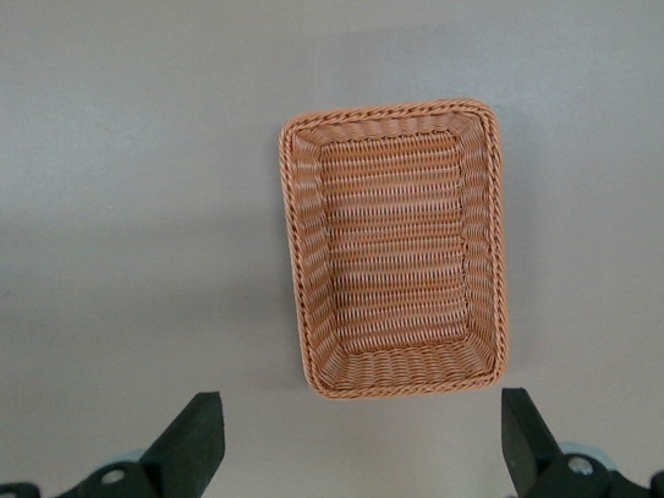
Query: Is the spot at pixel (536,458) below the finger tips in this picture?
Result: Yes.
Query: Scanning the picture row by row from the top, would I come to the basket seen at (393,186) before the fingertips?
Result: Yes.
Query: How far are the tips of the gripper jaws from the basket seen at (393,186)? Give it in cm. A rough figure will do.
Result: About 44 cm.
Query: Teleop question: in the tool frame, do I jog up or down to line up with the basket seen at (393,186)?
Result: Up.
